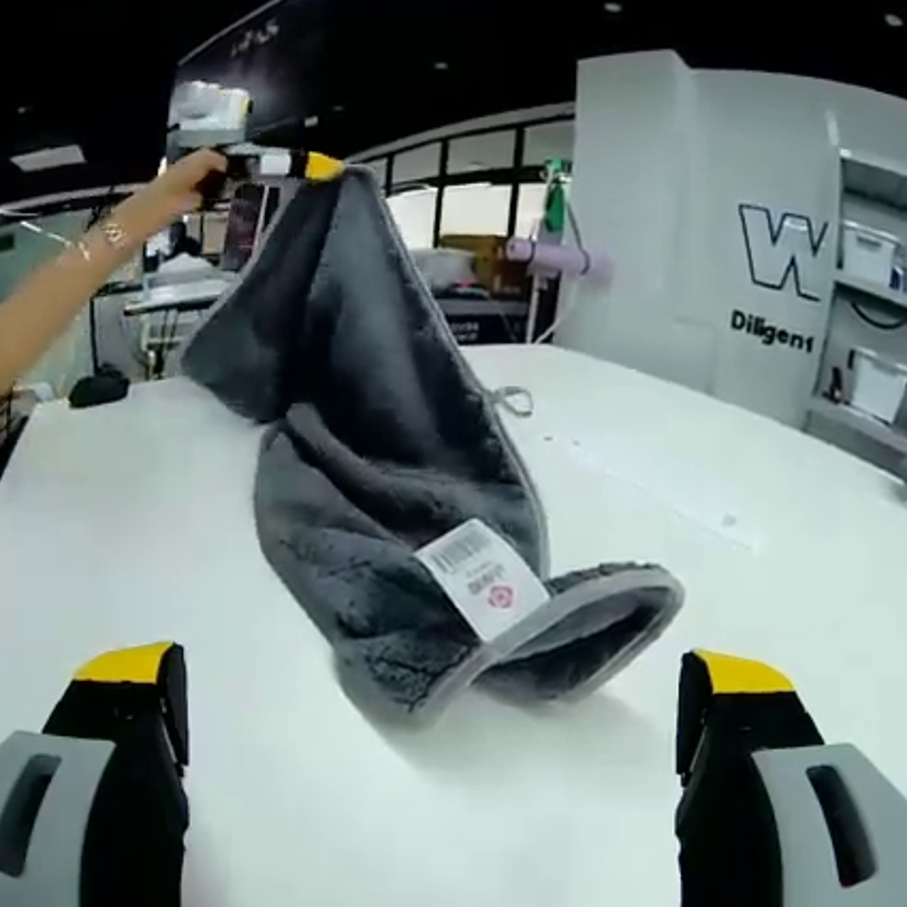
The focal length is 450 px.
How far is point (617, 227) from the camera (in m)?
2.343
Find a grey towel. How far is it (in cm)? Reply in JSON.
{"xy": [338, 511], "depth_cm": 29.0}
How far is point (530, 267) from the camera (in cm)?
224.4
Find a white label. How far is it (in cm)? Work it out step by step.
Position in the image: (470, 562)
Endpoints: (451, 601), (515, 551)
Size in pixels = sqrt((515 - 451)**2 + (601 - 551)**2) = 81 px
Physical size ~ 2.7 cm
Depth = focal length * physical size / size in pixels = 450 * 2.7 / 81 = 15.0 cm
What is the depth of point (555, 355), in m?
1.043
